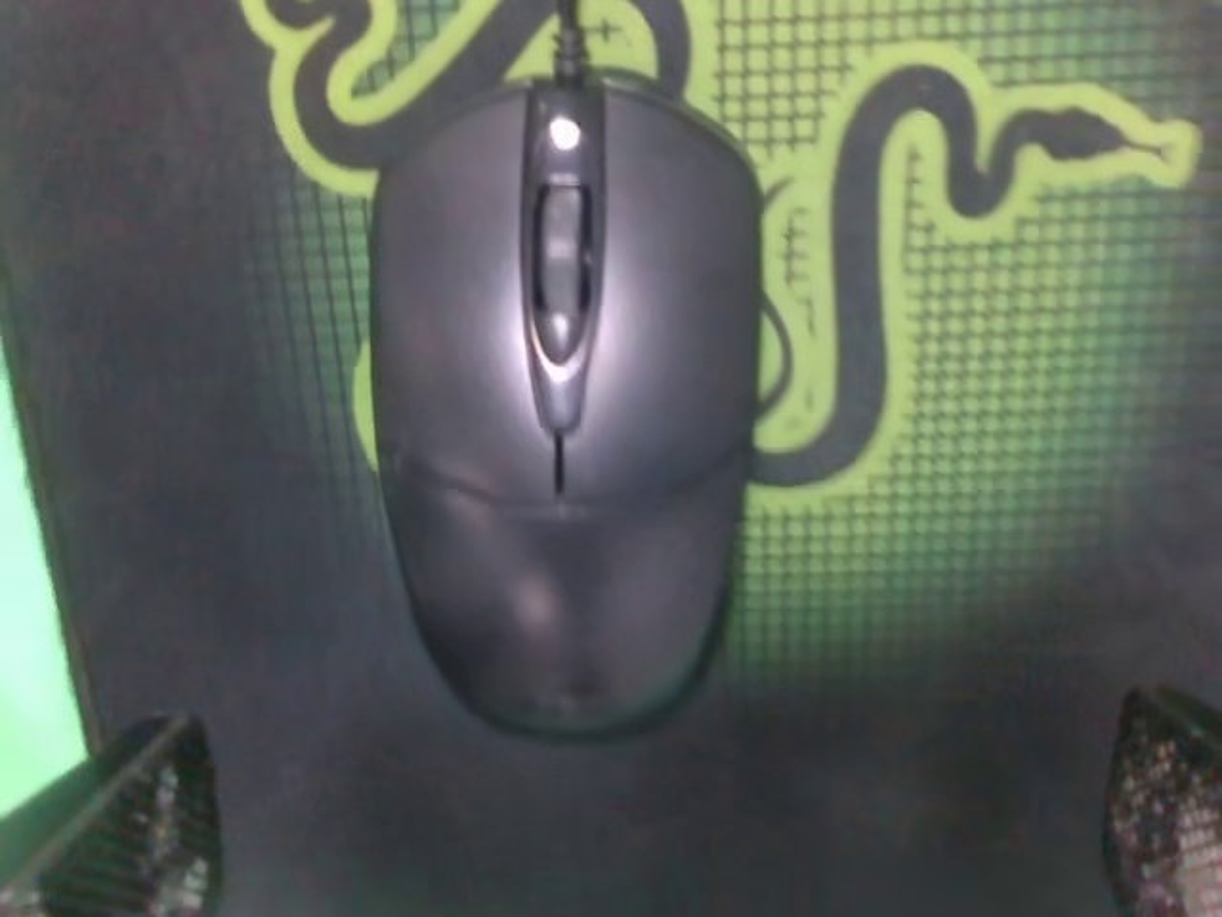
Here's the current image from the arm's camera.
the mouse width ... 6 centimeters
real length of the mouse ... 11 centimeters
